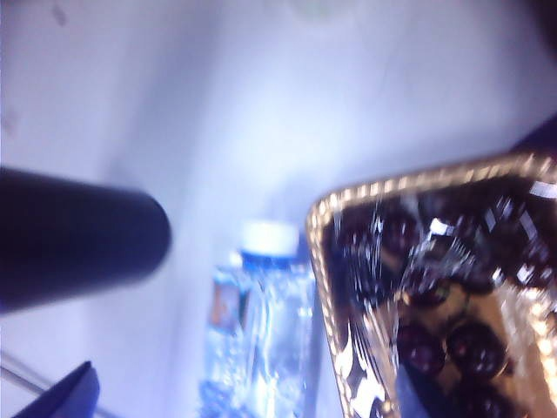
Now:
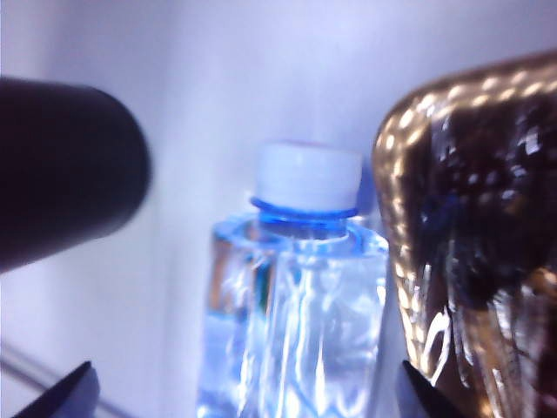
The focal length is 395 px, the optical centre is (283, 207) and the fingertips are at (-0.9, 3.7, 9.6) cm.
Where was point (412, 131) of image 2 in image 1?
[325, 215]
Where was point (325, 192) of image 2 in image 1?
[279, 245]
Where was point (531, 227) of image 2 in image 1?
[390, 267]
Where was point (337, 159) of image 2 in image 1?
[285, 229]
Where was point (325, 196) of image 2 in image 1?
[279, 247]
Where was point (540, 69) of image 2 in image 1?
[386, 185]
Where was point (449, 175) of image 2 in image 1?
[345, 239]
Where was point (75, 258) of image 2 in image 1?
[109, 301]
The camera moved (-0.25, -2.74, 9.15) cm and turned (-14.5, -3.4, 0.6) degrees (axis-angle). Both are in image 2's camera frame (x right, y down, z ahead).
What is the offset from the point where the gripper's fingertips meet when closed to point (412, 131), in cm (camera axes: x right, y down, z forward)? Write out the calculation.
Same point in image 1: (325, 215)
Lens distortion: small
With the camera's turn undone = (325, 215) rotated by (14.5, 3.4, -0.6) degrees = (350, 112)
Shift in x = 350 − 412 = -62 px
Pixels from centre = 350 − 283 = 67 px
Depth = (focal length × move right − pixels from centre × move ahead) ÷ shift = (395 × (-0.25) − 67 × 9.15) ÷ (-62) = (-98.75 − 613.05) ÷ (-62) = -711.8 ÷ (-62) = 11.5 cm
Right of the camera = (x − centre x) × depth ÷ focal length = (412 − 283) × 11.5 ÷ 395 = 3.8 cm
Down from the camera = (y − centre y) × depth ÷ focal length = (131 − 207) × 11.5 ÷ 395 = -2.2 cm
Offset = (right, down, depth) − fingertips = (3.8, -2.2, 11.5) − (-0.9, 3.7, 9.6) = (4.7, -5.9, 1.9) cm
Is that point where the fingertips would close? no
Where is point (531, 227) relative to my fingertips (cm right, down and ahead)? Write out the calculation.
Same point in image 1: (390, 267)
Lens distortion: small
With the camera's turn undone = (390, 267) rotated by (14.5, 3.4, -0.6) degrees = (415, 165)
Shift in x = 415 − 531 = -116 px
Pixels from centre = 415 − 283 = 132 px
Depth = (focal length × move right − pixels from centre × move ahead) ÷ shift = (395 × (-0.25) − 132 × 9.15) ÷ (-116) = (-98.75 − 1207.8) ÷ (-116) = -1306.55 ÷ (-116) = 11.3 cm
Right of the camera = (x − centre x) × depth ÷ focal length = (531 − 283) × 11.3 ÷ 395 = 7.1 cm
Down from the camera = (y − centre y) × depth ÷ focal length = (227 − 207) × 11.3 ÷ 395 = 0.6 cm
Offset = (right, down, depth) − fingertips = (7.1, 0.6, 11.3) − (-0.9, 3.7, 9.6) = (8.0, -3.1, 1.7) cm
Is that point where the fingertips would close? no
